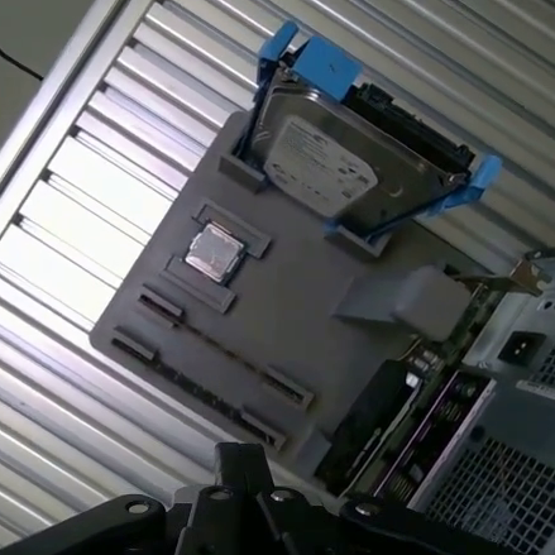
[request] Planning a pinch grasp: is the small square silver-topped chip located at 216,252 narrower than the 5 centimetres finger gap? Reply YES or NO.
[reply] YES.
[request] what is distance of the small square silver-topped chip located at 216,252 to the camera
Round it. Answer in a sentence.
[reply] Relative to the camera, the small square silver-topped chip located at 216,252 sits at a depth of 35 centimetres.
